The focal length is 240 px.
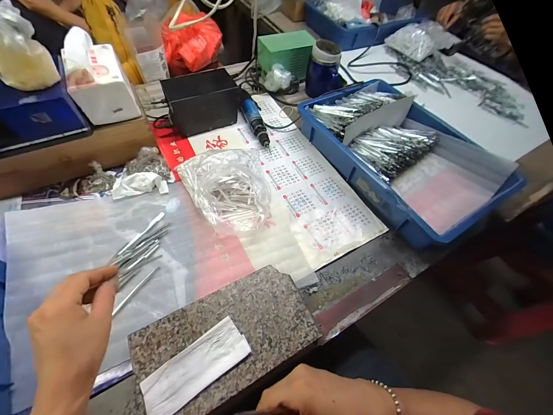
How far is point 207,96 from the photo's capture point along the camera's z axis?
1.878 ft

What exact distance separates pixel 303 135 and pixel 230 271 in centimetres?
41.1

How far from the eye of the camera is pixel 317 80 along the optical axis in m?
0.706

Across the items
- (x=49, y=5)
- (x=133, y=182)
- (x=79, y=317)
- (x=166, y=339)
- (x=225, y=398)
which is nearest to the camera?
(x=79, y=317)

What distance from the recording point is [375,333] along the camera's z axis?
112.3 centimetres

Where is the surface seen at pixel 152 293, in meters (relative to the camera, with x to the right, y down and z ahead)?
(-0.205, 0.142, 0.396)

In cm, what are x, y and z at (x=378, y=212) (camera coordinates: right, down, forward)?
(21.8, 1.0, 51.3)

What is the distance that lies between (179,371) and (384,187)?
44.1cm

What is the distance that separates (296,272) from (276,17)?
1.177 meters

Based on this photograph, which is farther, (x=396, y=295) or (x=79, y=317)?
(x=396, y=295)

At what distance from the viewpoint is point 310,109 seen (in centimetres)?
60.4

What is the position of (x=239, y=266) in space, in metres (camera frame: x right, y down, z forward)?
(-0.067, 0.106, 0.429)

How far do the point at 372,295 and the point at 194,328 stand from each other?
0.293 m

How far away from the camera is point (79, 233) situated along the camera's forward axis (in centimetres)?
44.1

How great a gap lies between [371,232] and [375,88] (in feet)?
1.511

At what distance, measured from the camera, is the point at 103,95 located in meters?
0.429

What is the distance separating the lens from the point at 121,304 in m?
0.377

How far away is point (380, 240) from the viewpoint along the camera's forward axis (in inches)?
19.02

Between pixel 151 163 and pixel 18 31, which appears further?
pixel 151 163

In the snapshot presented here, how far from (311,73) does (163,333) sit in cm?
73.0

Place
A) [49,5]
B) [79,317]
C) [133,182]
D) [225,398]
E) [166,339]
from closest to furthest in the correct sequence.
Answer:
[79,317] → [225,398] → [166,339] → [133,182] → [49,5]

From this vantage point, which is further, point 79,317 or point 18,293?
point 18,293

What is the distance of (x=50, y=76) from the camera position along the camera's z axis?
14.74 inches
